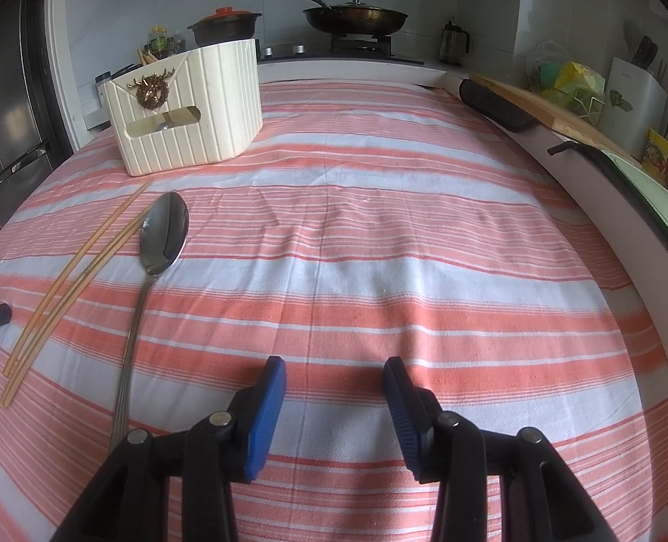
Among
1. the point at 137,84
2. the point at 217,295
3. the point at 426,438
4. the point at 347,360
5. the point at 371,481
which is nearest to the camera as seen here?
the point at 426,438

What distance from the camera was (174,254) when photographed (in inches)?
6.55

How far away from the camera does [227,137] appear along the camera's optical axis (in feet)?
0.814

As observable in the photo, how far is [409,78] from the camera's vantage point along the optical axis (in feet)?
1.796

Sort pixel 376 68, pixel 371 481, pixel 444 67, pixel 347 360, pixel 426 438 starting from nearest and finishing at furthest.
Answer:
pixel 426 438 < pixel 371 481 < pixel 347 360 < pixel 376 68 < pixel 444 67

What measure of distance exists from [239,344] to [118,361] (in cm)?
7.3

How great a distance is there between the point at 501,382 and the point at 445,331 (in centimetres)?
3.9

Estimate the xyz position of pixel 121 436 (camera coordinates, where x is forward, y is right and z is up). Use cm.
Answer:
(9.1, -10.0, -7.6)

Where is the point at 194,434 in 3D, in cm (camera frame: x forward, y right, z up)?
(6.4, -3.9, -4.5)

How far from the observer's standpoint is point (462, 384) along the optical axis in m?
0.113

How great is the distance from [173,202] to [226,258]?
2.46 inches

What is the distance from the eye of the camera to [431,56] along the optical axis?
886 millimetres

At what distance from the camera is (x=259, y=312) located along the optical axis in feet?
0.466

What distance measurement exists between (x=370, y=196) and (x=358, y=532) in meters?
0.205

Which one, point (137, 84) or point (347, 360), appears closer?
point (347, 360)

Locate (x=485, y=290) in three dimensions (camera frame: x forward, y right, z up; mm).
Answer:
(149, 87, -10)

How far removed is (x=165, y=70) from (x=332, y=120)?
0.681 feet

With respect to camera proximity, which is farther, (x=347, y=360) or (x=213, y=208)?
(x=213, y=208)

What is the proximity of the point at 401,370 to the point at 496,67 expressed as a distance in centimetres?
95.1

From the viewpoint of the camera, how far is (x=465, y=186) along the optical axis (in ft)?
0.748

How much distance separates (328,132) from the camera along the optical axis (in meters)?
0.297

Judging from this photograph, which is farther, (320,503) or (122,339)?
(122,339)

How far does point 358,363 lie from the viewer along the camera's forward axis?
4.82 inches
